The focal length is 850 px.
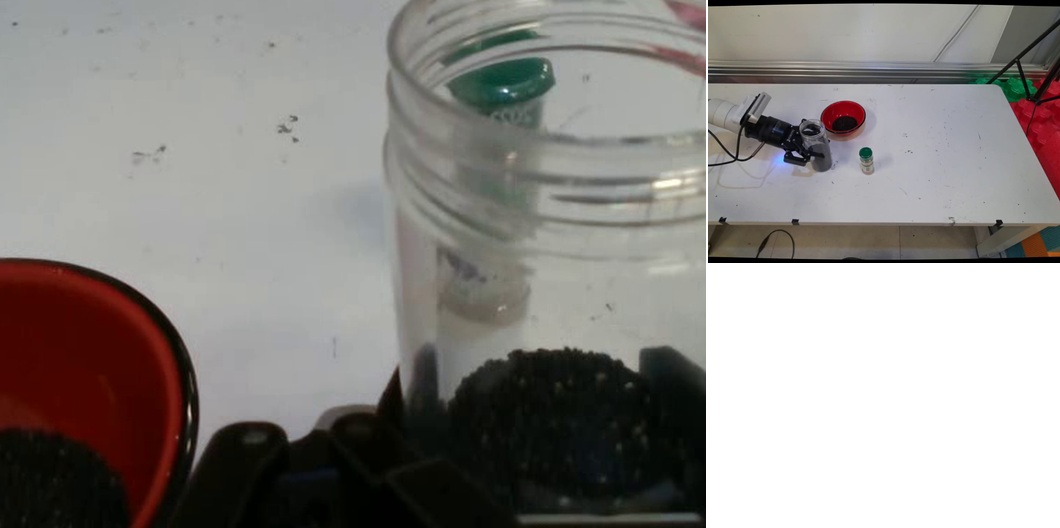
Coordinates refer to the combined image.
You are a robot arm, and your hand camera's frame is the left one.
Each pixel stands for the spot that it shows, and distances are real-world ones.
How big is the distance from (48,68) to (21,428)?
285 mm

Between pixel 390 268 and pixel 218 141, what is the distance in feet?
0.449

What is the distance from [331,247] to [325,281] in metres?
0.022

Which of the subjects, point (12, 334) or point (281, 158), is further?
point (281, 158)

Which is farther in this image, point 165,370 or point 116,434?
point 116,434

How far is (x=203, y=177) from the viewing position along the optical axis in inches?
16.40

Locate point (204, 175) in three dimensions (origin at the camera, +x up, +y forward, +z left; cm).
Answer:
(4.3, 41.8, 7.3)

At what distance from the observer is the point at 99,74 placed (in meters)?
0.502

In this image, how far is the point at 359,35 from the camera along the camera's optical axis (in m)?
0.508

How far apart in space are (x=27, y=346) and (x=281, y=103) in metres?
0.215

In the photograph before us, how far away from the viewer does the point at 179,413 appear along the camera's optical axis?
232mm

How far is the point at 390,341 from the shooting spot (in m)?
0.325

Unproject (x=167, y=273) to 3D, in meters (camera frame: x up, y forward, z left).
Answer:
(-0.004, 0.367, 0.079)

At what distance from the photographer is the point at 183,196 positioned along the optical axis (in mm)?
406

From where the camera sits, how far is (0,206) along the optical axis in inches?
16.29

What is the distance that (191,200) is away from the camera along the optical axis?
15.87 inches

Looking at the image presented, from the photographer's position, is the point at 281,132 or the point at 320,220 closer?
the point at 320,220
